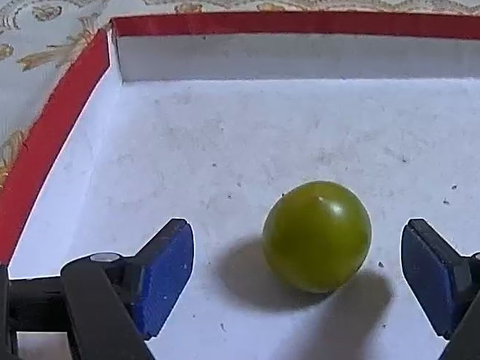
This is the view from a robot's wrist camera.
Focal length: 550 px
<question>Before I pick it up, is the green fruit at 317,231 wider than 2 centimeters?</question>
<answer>Yes</answer>
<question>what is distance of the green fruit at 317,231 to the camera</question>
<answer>15.2 centimeters</answer>
